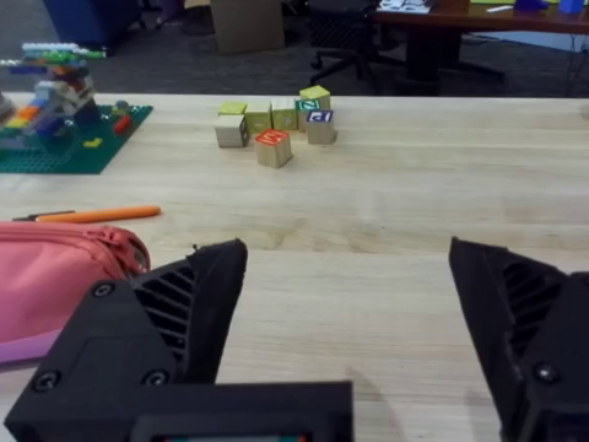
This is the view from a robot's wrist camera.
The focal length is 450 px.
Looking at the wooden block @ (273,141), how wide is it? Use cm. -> 3.8cm.
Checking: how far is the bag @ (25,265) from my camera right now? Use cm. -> 29.9cm.
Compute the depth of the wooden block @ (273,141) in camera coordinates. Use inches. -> 19.4in.
